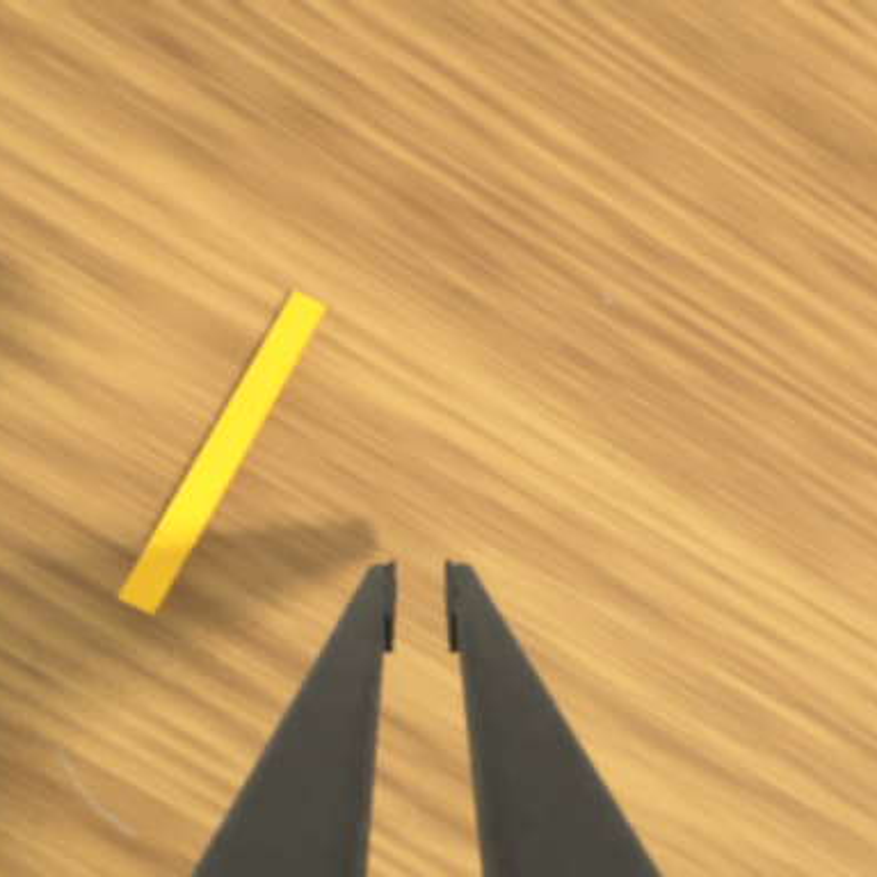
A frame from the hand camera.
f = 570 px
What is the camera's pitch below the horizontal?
75°.
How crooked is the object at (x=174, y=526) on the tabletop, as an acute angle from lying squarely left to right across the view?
64°.
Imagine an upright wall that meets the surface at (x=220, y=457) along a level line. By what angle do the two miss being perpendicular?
1°.
